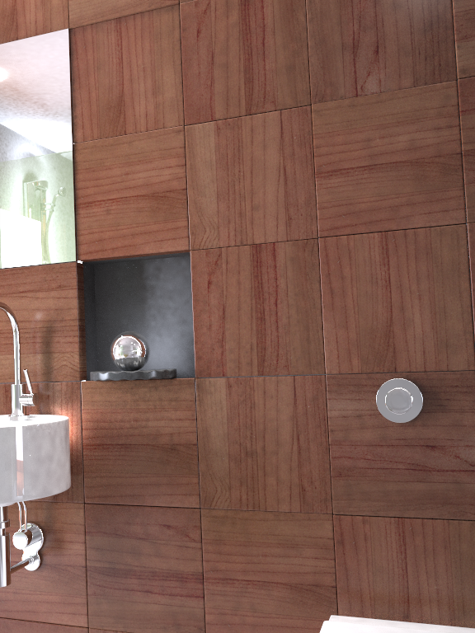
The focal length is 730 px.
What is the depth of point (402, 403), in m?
1.586
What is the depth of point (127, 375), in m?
1.861
